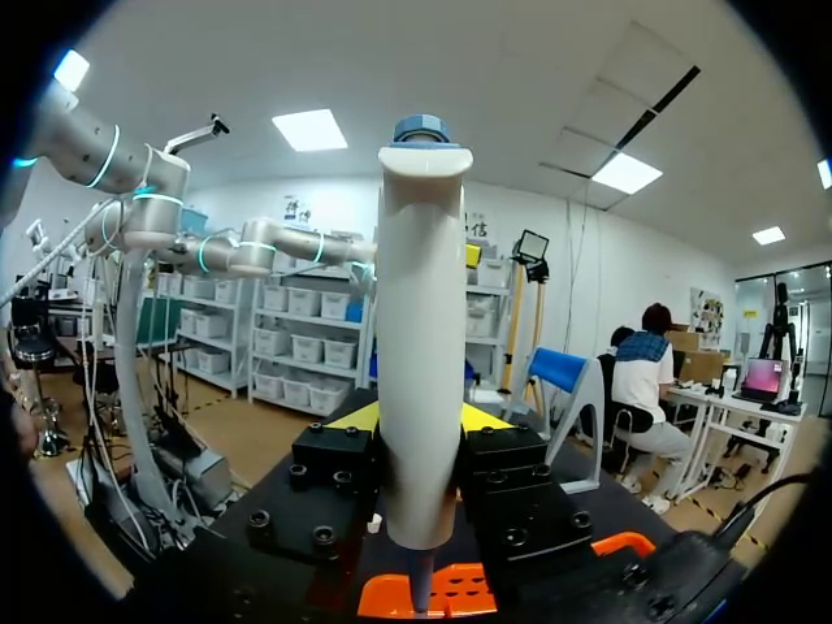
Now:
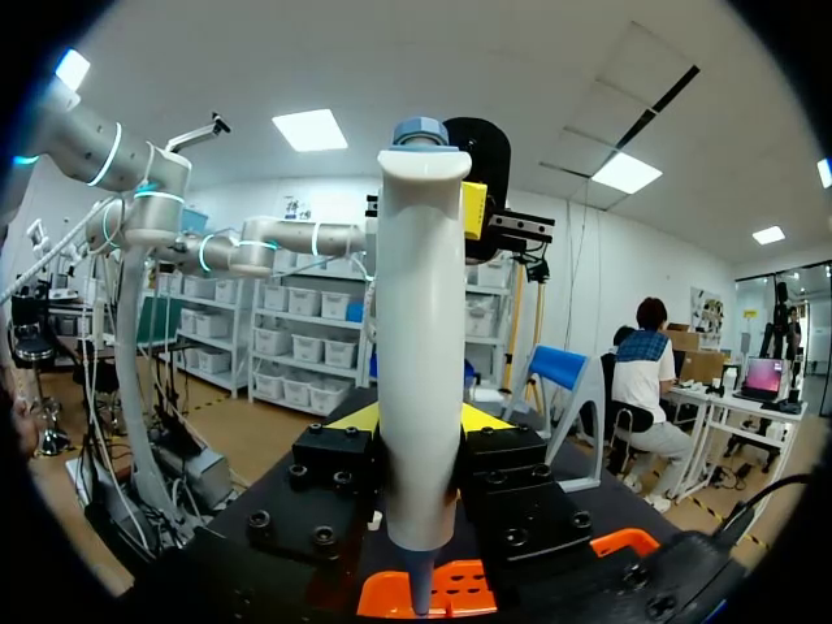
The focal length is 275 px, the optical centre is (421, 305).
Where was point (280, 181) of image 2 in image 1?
[279, 181]
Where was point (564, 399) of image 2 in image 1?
[564, 400]
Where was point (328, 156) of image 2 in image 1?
[327, 156]
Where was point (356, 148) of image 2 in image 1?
[356, 148]
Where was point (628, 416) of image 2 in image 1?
[628, 417]
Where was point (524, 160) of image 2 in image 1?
[524, 160]
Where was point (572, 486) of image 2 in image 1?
[572, 488]
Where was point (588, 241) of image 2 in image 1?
[587, 241]
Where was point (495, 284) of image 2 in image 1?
[495, 284]
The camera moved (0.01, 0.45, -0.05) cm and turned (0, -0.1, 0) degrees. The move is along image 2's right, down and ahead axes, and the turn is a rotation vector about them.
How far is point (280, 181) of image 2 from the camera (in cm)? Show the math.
In image 1: (279, 181)
Lens distortion: too large to triangulate
Depth ≈ 294.7 cm
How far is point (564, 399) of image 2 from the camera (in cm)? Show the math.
In image 1: (564, 400)
Lens distortion: too large to triangulate
Depth ≈ 259.4 cm
